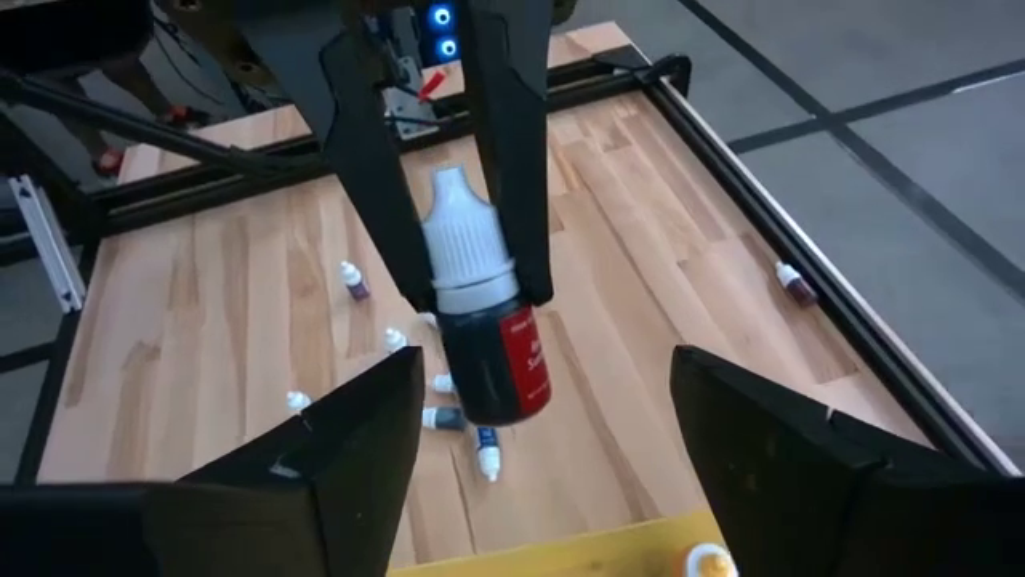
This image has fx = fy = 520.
longest extent of the food coloring bottle located at <487, 321> ... 1.9 in.
the food coloring bottle located at <487, 321> range from camera ... 3.6 in.
the food coloring bottle located at <487, 321> aperture needed ... 0.6 in.
